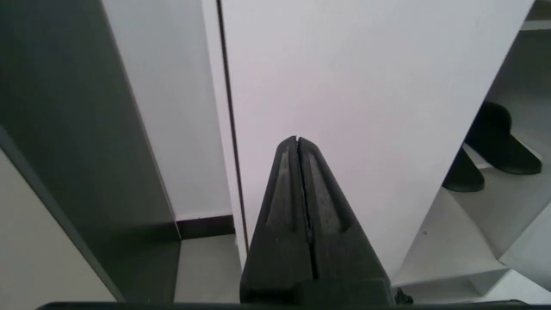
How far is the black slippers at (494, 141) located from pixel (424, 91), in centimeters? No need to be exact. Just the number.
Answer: 30
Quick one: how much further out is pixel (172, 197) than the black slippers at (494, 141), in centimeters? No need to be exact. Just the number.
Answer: 21
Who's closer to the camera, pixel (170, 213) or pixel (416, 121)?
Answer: pixel (416, 121)
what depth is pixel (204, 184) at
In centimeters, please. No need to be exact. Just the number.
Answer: 64
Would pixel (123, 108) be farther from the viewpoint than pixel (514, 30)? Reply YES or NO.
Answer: YES
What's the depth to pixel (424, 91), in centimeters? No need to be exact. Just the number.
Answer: 25
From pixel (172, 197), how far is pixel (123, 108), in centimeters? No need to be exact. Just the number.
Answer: 27
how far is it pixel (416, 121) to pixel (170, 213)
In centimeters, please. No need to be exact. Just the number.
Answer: 56
